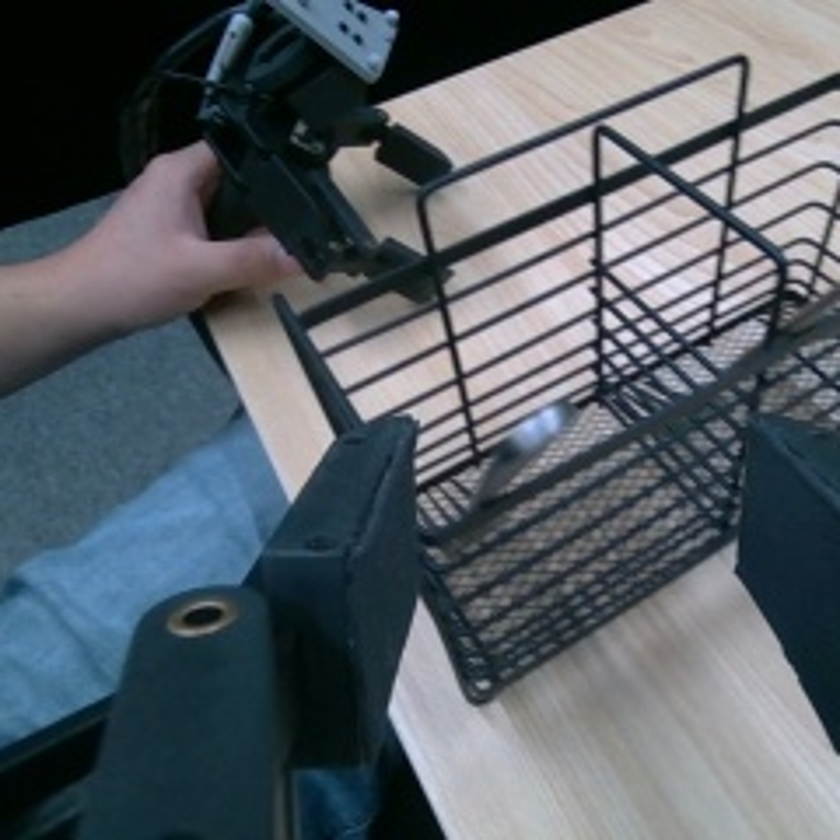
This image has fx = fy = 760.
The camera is 267 mm above the table.
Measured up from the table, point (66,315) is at 27 mm.
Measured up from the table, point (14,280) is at 41 mm.
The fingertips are 171 mm off the table.
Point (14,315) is 32 mm above the table.
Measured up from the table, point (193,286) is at 29 mm.
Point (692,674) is 0 mm above the table.
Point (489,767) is 0 mm above the table.
